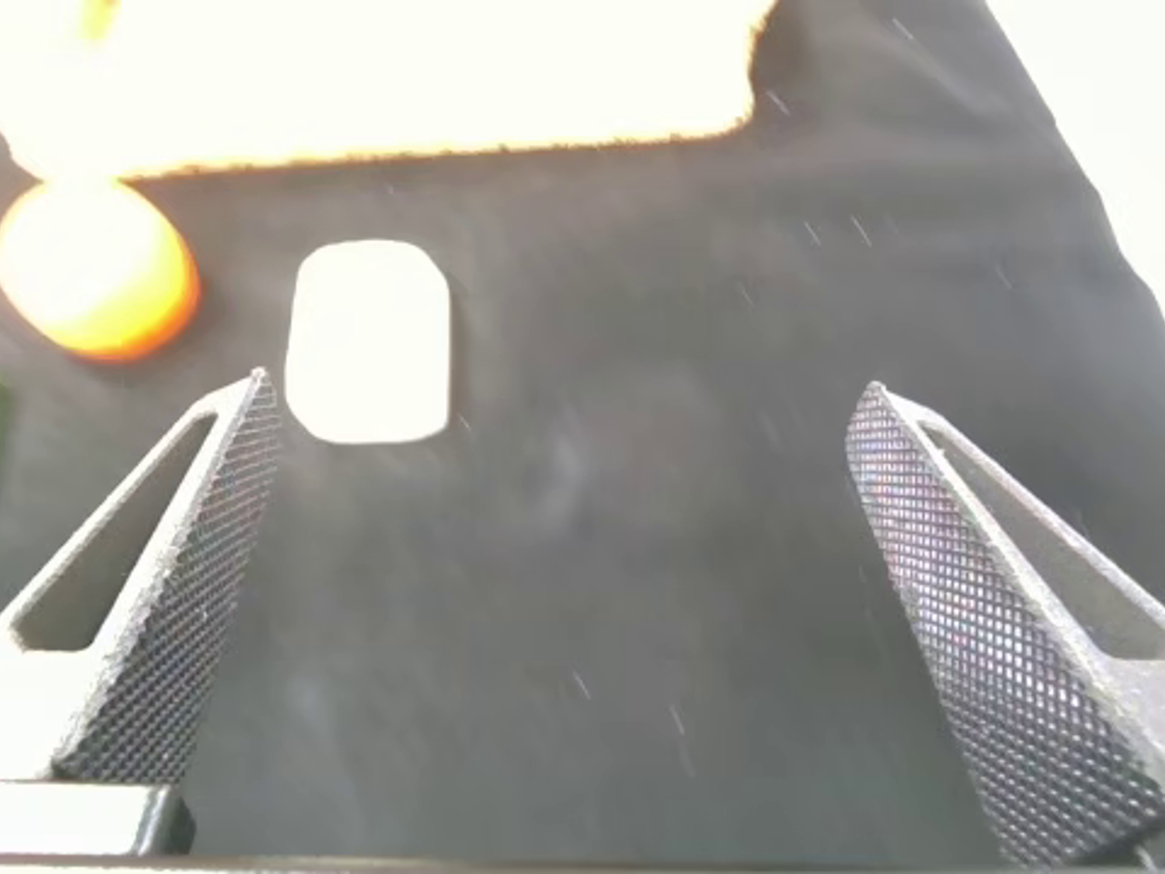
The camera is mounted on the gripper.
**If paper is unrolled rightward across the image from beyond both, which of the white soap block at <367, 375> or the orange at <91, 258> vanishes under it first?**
The orange

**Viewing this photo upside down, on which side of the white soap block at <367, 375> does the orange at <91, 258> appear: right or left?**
Right

